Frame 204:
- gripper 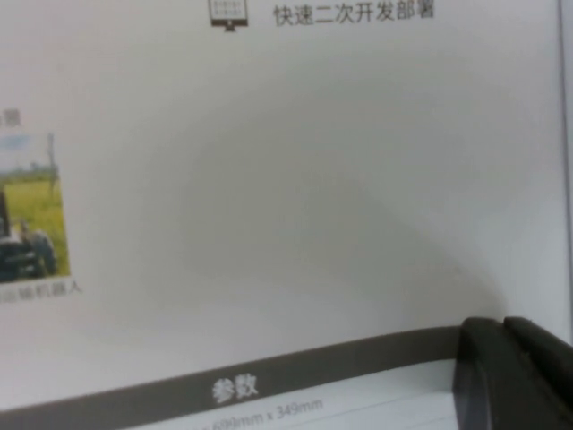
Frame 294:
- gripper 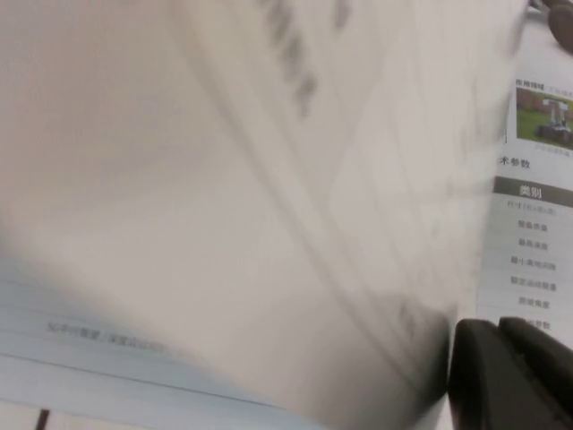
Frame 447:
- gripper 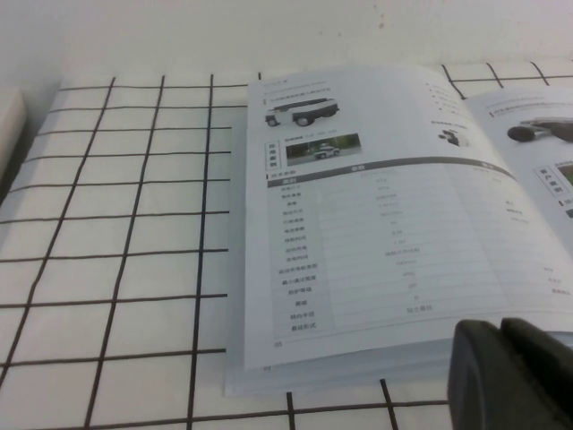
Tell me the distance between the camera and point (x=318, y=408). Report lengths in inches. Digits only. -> 10.7
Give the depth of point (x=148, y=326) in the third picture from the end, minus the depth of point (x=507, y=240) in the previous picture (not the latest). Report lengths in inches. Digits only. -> -5.7
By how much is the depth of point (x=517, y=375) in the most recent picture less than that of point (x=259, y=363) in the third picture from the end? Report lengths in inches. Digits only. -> 0.9
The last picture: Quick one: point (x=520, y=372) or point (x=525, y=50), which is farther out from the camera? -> point (x=525, y=50)
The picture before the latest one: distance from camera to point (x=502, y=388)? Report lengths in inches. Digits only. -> 3.3
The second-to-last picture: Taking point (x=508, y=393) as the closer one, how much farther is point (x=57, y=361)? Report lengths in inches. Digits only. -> 4.3
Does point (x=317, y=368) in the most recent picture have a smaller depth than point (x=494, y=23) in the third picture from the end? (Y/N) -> N
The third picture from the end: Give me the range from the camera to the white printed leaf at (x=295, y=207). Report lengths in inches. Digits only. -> 4.3
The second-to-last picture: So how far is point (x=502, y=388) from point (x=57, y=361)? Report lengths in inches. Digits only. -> 6.2
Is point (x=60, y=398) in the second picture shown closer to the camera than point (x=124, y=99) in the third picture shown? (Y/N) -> Y
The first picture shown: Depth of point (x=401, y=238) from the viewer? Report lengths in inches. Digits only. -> 4.5
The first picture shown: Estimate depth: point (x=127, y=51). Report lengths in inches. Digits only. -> 4.0
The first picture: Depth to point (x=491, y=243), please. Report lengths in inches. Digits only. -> 4.6
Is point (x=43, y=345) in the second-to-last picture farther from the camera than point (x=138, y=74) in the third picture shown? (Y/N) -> N
